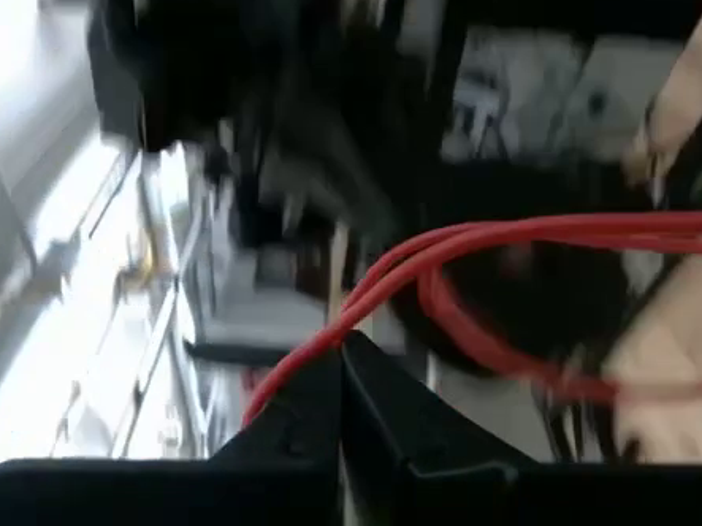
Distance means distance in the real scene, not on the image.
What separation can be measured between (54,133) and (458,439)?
3832mm

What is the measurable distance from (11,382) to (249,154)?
3.497 meters

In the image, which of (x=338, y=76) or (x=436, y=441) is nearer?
(x=436, y=441)

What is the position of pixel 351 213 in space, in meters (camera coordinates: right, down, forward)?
(-0.001, -0.019, 0.194)

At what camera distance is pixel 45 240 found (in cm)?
318.8

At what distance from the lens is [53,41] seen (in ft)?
10.296

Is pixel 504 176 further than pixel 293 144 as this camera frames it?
Yes

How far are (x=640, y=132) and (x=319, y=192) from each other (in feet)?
2.026

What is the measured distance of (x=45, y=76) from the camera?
3098 millimetres

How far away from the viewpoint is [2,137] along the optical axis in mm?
2847

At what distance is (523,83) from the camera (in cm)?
246.2

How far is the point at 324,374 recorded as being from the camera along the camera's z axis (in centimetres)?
8.1

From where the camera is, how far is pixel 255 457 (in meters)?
0.055

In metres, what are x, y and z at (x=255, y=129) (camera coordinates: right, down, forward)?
(-0.039, -0.054, 0.206)

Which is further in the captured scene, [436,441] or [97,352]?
[97,352]

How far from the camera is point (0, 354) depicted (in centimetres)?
287.4

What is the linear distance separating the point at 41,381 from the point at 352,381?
3741 millimetres

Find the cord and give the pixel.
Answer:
(328,338)
